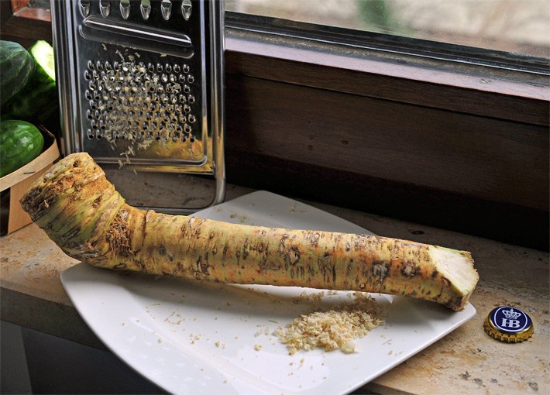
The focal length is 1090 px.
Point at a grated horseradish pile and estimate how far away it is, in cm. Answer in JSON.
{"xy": [332, 326], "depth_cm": 69.8}
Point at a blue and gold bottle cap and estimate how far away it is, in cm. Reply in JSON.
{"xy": [508, 324], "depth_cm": 71.7}
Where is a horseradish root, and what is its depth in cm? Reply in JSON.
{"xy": [235, 246], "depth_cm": 73.1}
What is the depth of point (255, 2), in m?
0.864
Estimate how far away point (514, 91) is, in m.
0.769
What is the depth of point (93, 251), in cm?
73.3
